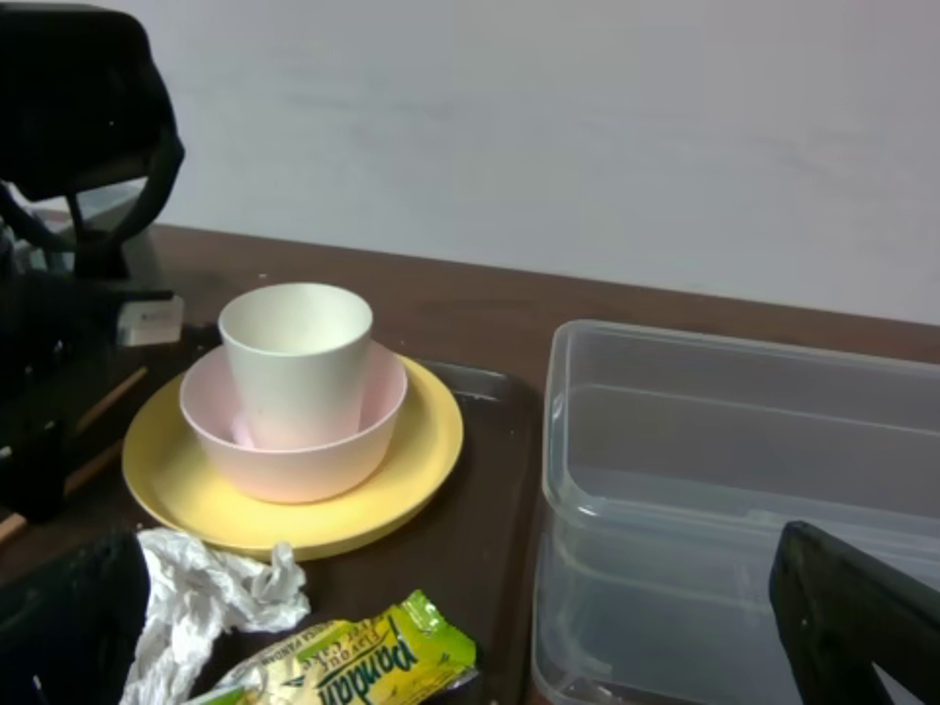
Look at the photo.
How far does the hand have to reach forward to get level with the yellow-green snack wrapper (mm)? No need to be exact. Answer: 94mm
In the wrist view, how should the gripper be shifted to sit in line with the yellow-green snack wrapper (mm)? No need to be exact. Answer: 23mm left / 131mm down
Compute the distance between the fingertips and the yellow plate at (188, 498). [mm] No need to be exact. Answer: 266mm
